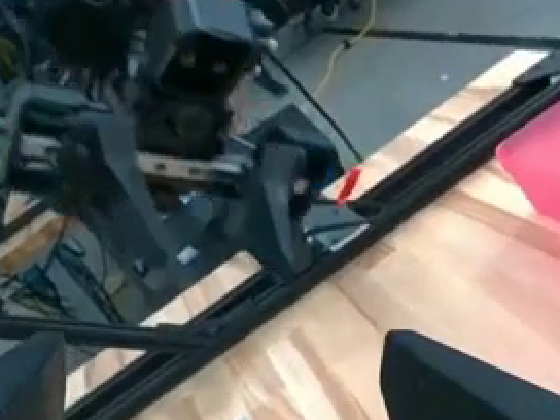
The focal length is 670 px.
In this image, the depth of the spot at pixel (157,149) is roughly 35.0 centimetres.
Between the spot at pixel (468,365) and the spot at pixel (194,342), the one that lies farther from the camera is the spot at pixel (194,342).
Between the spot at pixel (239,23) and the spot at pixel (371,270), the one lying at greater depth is the spot at pixel (371,270).
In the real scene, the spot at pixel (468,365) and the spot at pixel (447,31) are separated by 377.1 centimetres, point to point.
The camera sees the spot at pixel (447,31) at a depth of 365.8 centimetres.
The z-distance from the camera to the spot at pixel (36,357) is 8.8 centimetres.
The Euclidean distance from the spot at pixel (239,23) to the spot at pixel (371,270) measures 40.7 centimetres.
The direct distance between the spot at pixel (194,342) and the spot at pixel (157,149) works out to 40.3 centimetres.
